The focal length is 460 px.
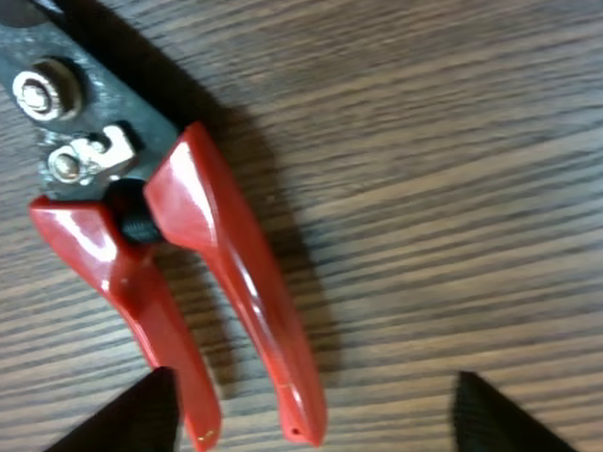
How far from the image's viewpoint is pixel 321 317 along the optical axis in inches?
5.04

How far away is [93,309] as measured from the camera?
0.140 metres

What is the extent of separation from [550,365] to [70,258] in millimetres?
130

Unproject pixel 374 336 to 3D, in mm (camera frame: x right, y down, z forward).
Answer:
(21, 31, 129)

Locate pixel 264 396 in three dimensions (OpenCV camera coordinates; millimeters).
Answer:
(-12, 55, 148)

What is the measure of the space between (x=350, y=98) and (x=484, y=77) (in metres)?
0.027

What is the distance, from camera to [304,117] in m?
0.099

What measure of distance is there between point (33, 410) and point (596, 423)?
195mm

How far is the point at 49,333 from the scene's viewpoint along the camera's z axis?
0.488 feet

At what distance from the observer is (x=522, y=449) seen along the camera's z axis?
63mm

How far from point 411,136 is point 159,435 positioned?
3.05 inches

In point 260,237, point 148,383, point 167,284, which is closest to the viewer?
point 148,383

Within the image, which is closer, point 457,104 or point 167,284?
point 457,104

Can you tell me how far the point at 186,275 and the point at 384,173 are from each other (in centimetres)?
6.1

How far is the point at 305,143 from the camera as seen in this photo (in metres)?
0.102

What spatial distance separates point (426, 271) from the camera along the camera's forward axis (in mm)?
115

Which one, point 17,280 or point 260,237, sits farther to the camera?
point 17,280

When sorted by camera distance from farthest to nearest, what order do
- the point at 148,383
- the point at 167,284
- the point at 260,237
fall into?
the point at 167,284
the point at 260,237
the point at 148,383

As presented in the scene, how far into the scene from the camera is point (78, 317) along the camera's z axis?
0.143 metres

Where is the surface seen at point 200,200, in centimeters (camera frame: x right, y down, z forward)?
(-2.1, -0.5, 9.7)

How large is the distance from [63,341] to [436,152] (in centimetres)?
13.0

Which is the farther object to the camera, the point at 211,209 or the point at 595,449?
the point at 595,449

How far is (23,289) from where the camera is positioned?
140mm
